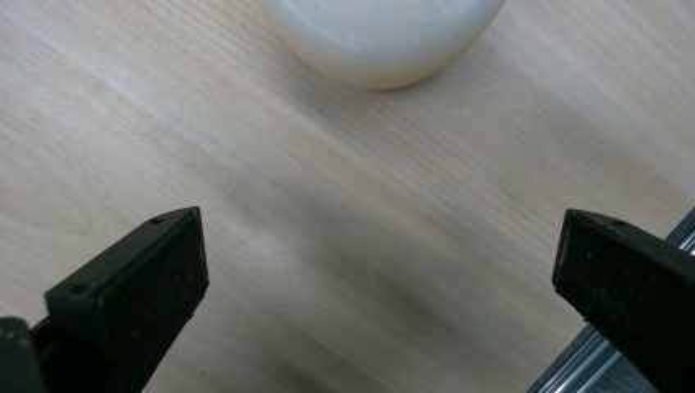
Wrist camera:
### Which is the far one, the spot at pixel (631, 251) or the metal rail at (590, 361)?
The more distant is the metal rail at (590, 361).

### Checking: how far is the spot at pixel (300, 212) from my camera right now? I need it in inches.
About 4.9 in from the camera.

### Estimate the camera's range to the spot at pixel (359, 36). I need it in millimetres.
Estimated at 77 mm.

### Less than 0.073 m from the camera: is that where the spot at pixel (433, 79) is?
no

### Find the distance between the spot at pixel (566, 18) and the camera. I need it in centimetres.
Approximately 11.0 cm.

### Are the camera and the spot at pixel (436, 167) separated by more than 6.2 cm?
yes

